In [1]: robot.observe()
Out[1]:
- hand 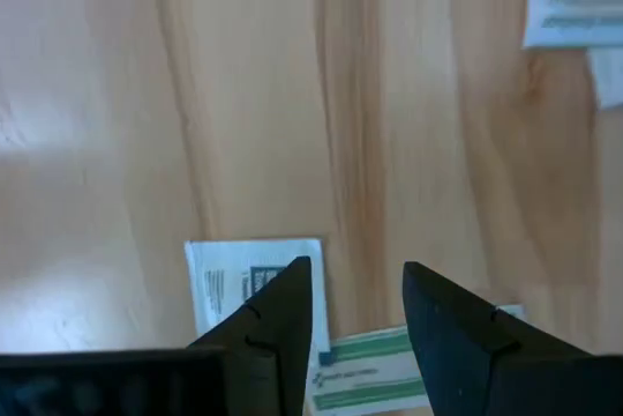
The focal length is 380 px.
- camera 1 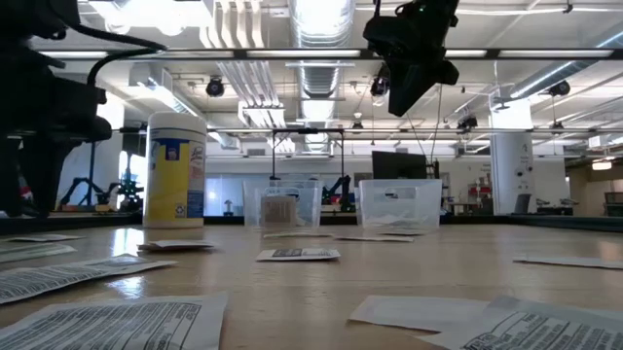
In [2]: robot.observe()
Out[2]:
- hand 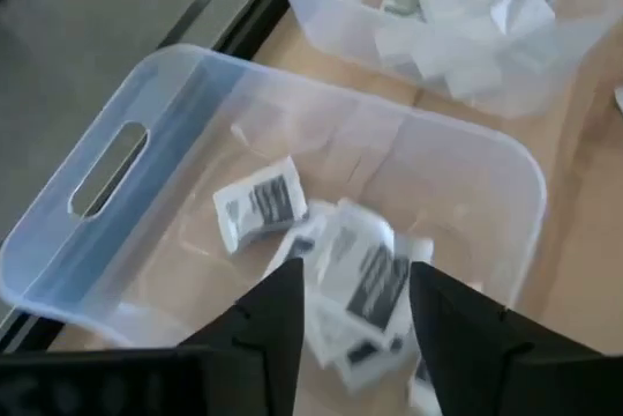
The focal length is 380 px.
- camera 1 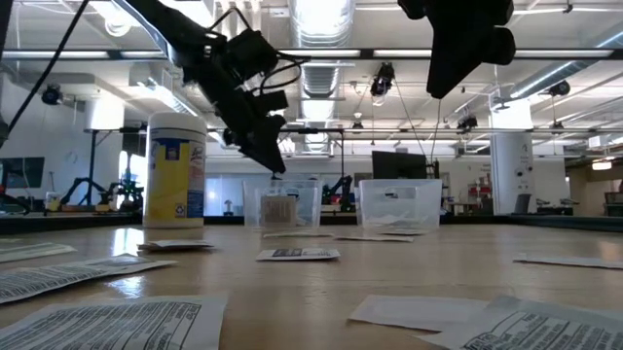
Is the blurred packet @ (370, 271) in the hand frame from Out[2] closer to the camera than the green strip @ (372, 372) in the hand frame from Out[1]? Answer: No.
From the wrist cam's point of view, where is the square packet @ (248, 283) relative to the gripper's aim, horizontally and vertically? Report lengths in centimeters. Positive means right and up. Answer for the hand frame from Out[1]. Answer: [-4.2, -2.2]
